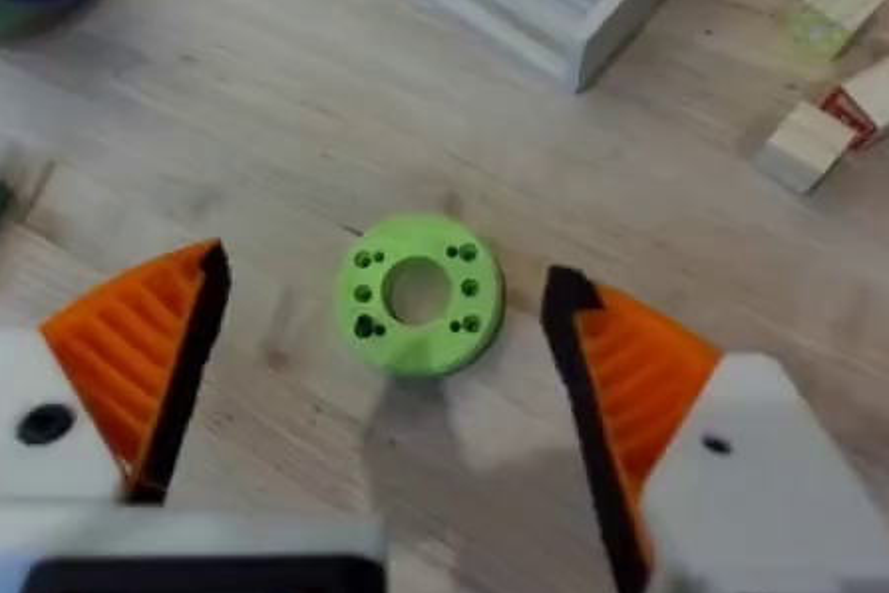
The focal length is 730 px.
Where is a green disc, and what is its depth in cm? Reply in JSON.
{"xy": [414, 351], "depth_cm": 37.7}
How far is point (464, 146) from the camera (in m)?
0.425
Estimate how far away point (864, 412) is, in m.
0.348
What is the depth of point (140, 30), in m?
0.492
